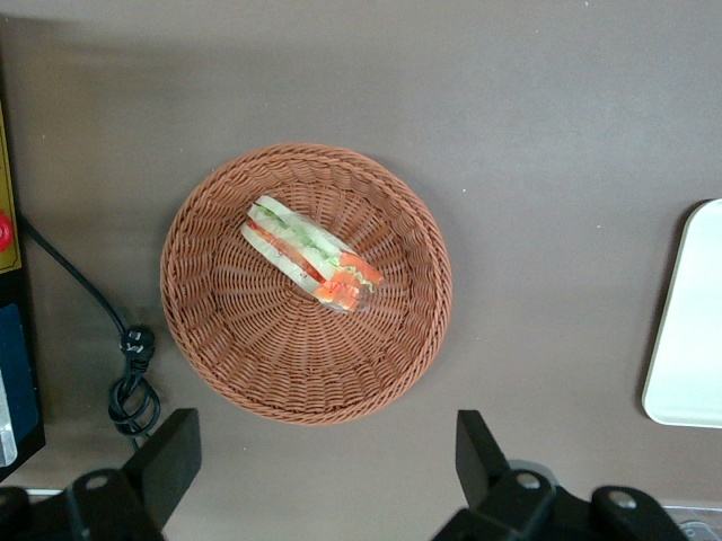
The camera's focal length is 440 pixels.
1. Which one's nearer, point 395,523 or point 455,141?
point 455,141
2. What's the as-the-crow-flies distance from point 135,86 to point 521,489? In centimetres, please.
50.1
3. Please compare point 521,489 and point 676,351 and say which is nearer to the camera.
point 521,489
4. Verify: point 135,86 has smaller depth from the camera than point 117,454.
yes
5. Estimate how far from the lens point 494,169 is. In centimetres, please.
45.7
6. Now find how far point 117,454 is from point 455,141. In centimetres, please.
55.6
